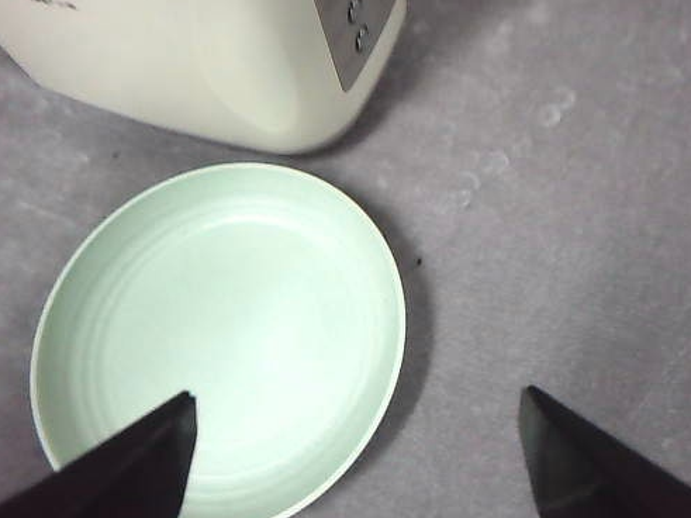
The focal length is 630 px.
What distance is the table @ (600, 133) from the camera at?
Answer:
359 millimetres
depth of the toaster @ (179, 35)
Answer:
293 millimetres
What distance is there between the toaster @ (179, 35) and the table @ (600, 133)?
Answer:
232 millimetres
